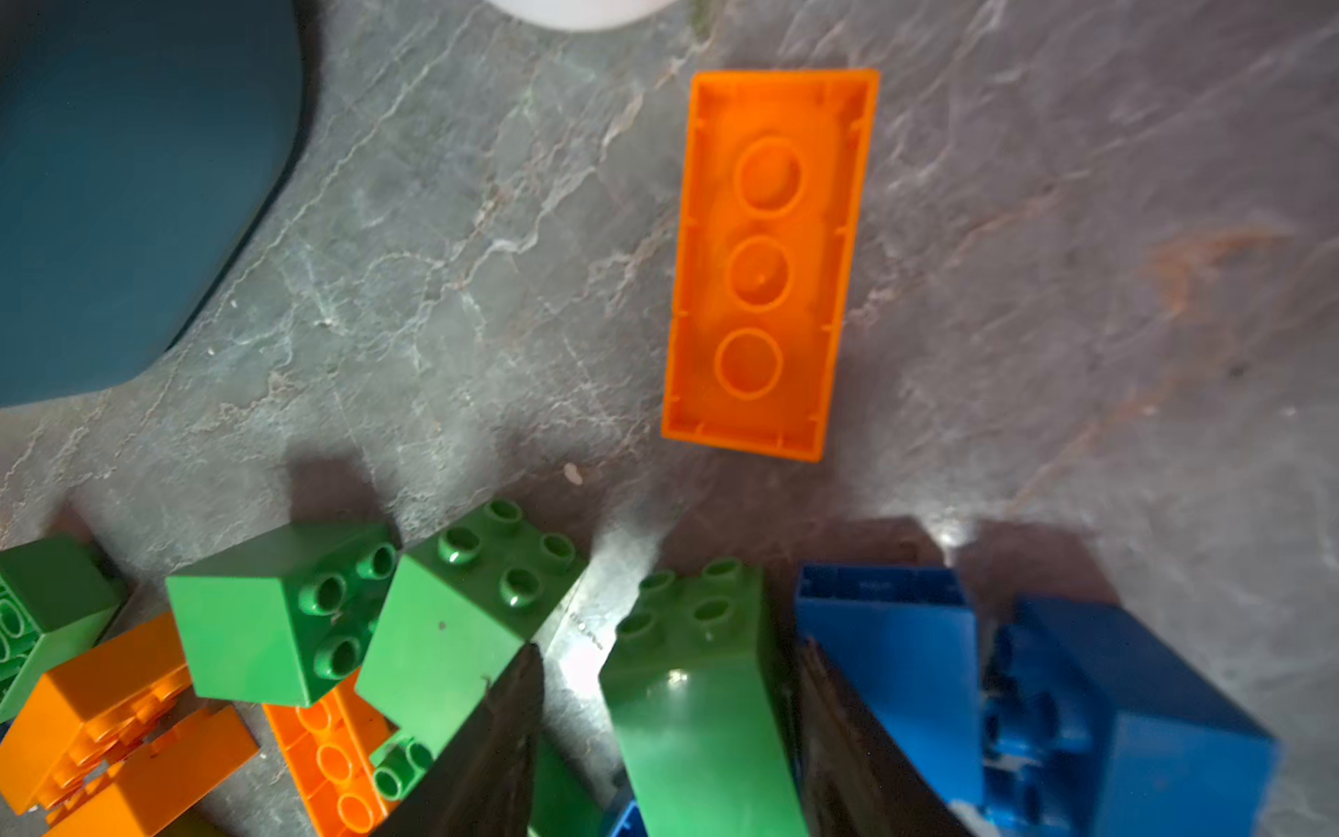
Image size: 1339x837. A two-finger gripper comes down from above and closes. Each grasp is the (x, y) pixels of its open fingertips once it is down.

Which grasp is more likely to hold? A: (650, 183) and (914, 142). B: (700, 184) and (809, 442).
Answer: A

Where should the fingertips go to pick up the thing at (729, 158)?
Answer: [[637, 267], [901, 288]]

